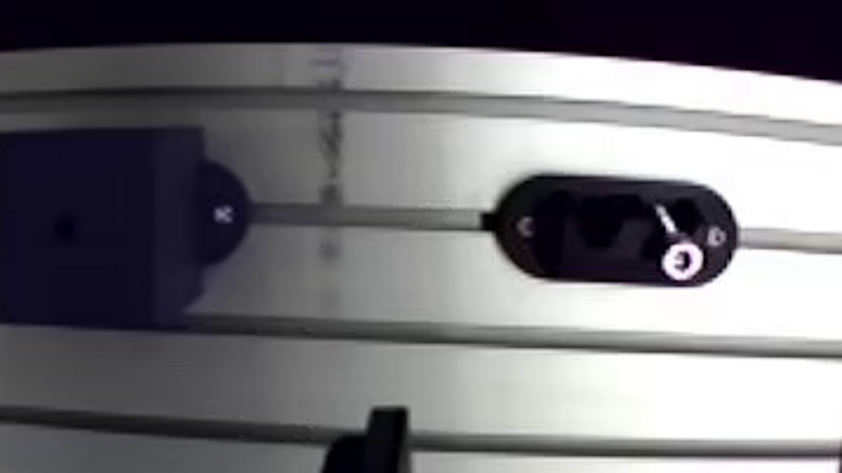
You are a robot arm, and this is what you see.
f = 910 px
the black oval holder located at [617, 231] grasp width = 4.5 cm
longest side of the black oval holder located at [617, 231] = 10.9 cm
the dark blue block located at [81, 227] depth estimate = 31.3 cm
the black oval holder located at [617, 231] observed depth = 35.4 cm
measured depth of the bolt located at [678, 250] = 34.3 cm
